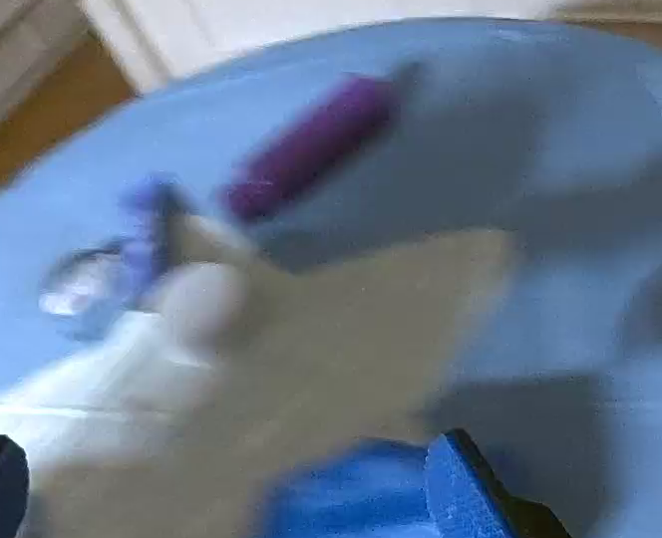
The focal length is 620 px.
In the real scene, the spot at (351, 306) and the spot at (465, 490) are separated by 5 in, point to point.
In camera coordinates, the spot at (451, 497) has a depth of 4 in.
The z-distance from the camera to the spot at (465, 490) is 4 in.
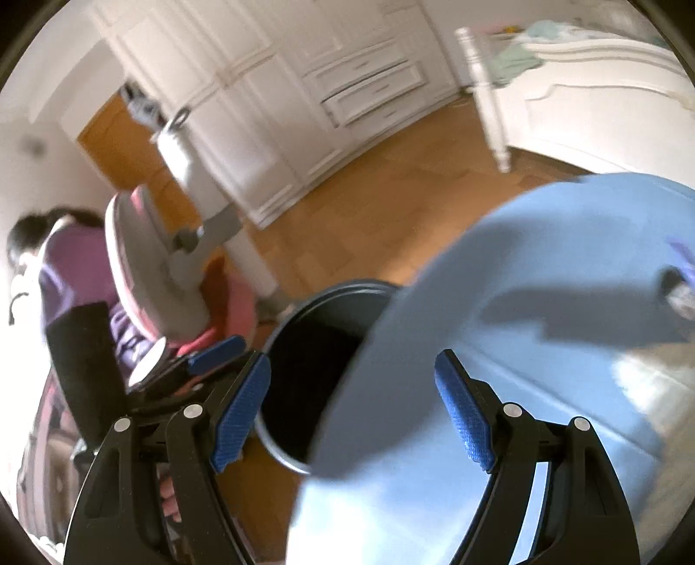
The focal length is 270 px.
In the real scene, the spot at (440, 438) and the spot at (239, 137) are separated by 73 in, point to point.
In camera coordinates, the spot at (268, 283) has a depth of 30 in.
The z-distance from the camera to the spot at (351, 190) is 63 in.
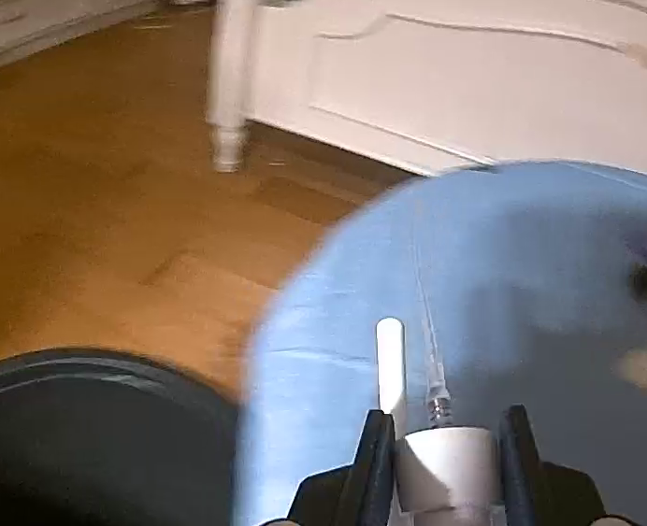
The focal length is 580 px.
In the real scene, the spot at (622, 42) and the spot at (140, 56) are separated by 67 in, point to point.
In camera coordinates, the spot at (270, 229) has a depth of 50 in.
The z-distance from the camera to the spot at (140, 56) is 79 in.
